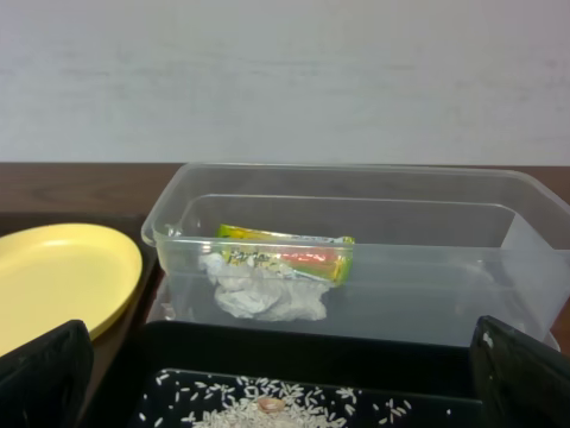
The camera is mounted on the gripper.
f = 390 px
Input: What's the distance from my viewpoint to the spot at (216, 89), in inches?
Output: 21.9 inches
Input: What's the distance from my viewpoint to the spot at (67, 281), in inches?
Output: 14.0 inches
Input: What's the distance from my viewpoint to the spot at (162, 45), in inches?
Output: 20.6 inches
